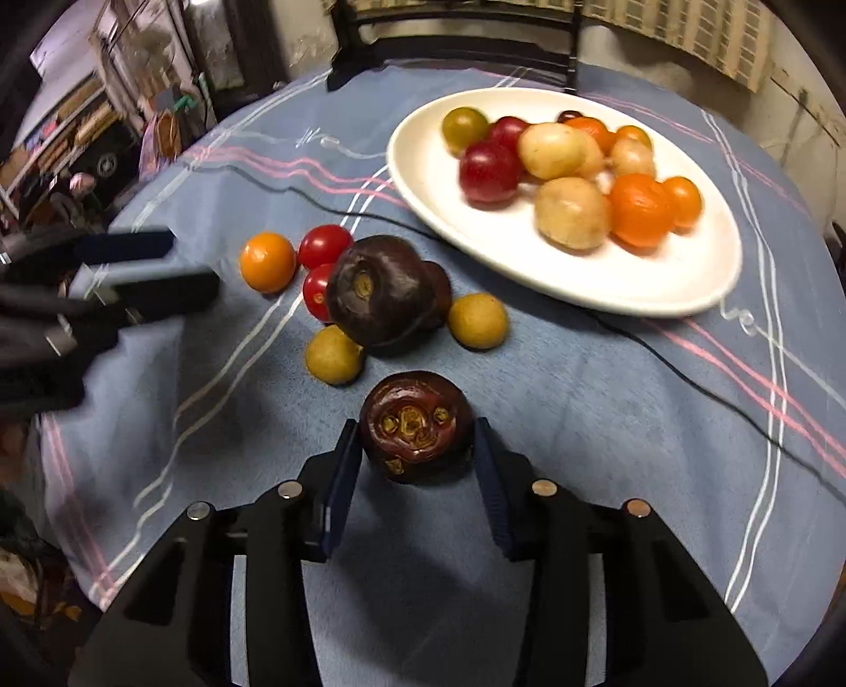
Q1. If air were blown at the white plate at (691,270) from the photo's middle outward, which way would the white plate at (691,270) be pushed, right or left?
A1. Right.

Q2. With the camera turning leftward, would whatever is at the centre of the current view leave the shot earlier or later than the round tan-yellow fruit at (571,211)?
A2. Later.

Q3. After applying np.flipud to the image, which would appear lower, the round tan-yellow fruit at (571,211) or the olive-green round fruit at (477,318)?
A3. The round tan-yellow fruit.

